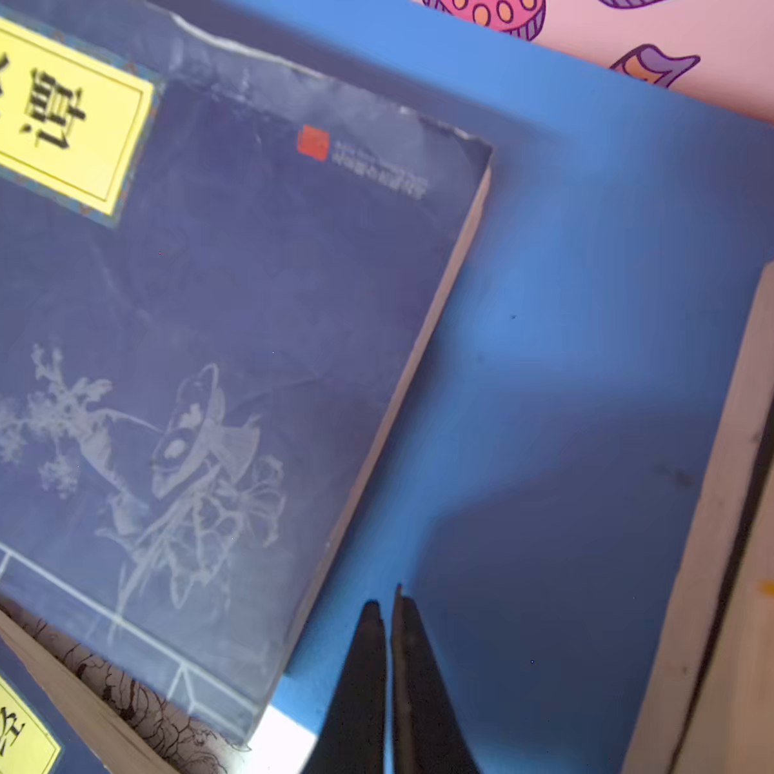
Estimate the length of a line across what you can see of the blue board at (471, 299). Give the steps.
Physical size ≈ 16.6 cm
Edge pixels: (368, 599), (556, 53)
Size in the image = √((556 - 368)² + (599 - 53)²) = 577 px
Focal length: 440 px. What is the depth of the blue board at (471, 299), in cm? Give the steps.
Distance = focal length × physical size / size in the image = 440 × 16.6 / 577 = 12.7 cm
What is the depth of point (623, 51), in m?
0.309
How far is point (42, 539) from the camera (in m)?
0.101
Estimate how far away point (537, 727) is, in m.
0.104
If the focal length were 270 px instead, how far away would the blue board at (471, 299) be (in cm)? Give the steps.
Distance = focal length × physical size / size in the image = 270 × 16.6 / 577 = 7.8 cm
